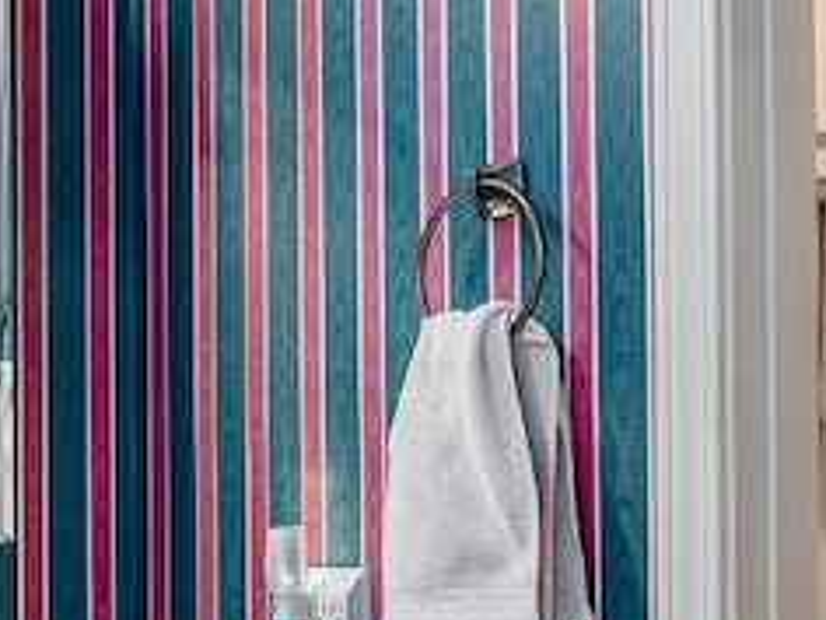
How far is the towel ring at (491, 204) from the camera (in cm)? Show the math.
Endpoints: (516, 160), (516, 326)
Physical size ≈ 15.9 cm
Size in the image = 326 − 160 = 166 px
Focal length ≈ 1950 px
Distance from the camera = focal length × physical size ÷ size in the image = 1950 × 15.9 ÷ 166 = 186.8 cm
